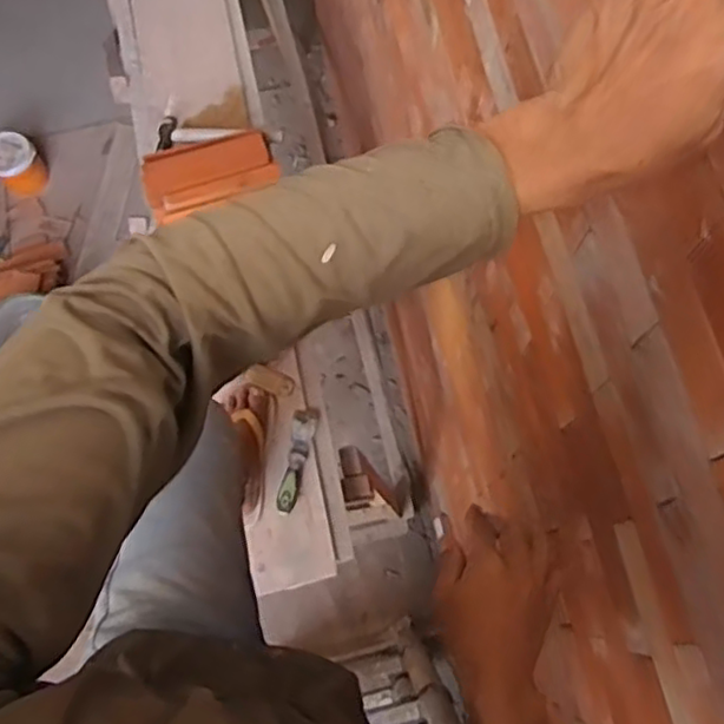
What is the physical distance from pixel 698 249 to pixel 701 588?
277mm

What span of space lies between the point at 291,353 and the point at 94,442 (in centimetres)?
111.1

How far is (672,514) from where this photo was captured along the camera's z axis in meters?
0.617

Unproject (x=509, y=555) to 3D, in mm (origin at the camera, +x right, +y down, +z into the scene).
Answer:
(110, 145, 566)

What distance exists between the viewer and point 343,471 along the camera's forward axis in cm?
140.7

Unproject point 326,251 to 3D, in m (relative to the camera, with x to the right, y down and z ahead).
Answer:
(-0.018, -0.054, 0.375)

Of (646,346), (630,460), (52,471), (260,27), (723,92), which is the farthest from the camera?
(260,27)

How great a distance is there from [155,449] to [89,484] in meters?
0.045

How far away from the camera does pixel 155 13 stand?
168.4 cm

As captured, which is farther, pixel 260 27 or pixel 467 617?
pixel 260 27

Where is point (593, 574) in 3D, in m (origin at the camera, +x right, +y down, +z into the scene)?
(0.261, 0.240, 0.855)

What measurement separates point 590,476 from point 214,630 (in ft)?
1.335

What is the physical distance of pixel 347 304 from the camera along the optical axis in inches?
15.79

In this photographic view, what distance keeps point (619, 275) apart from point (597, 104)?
27.2 centimetres

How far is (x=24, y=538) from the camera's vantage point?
0.942 ft

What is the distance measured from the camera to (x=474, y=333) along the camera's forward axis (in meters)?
1.202

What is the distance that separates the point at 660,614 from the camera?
2.251ft

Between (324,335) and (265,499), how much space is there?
4.147ft

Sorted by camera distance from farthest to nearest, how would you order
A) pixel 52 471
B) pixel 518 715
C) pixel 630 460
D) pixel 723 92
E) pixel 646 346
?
pixel 630 460
pixel 646 346
pixel 518 715
pixel 723 92
pixel 52 471

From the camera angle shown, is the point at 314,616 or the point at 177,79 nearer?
the point at 177,79

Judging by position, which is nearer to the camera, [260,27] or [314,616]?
[314,616]

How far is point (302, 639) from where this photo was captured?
222.1 centimetres

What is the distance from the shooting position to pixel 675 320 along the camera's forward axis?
54.0cm
